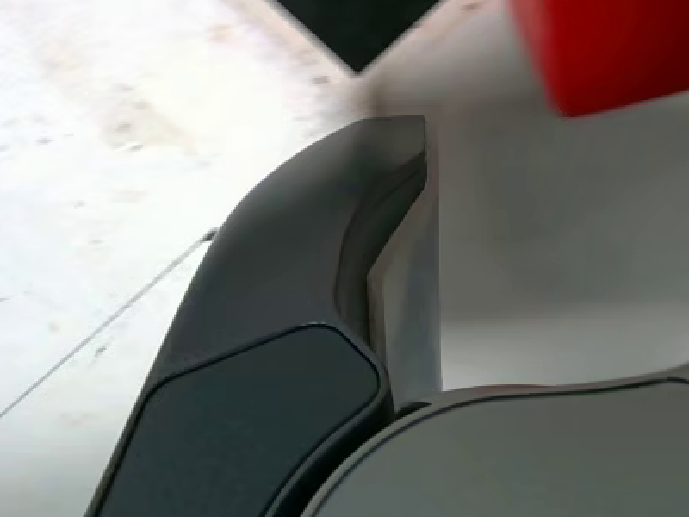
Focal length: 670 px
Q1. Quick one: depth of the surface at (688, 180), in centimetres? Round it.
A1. Roughly 15 centimetres from the viewpoint.

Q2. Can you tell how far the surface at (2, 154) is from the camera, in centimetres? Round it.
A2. The depth is 15 centimetres.

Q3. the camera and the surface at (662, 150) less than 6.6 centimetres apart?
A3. no

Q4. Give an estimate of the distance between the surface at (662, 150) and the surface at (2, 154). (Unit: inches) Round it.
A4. I get 6 inches.

